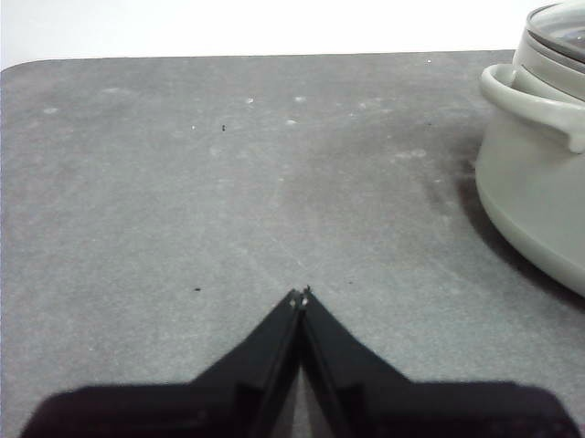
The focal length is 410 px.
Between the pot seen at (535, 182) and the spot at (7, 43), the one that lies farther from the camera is the spot at (7, 43).
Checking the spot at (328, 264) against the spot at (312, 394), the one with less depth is the spot at (312, 394).
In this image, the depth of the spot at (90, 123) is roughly 0.461 m.
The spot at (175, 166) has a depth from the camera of 0.390 m.
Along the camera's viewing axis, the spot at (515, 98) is 0.216 m out.
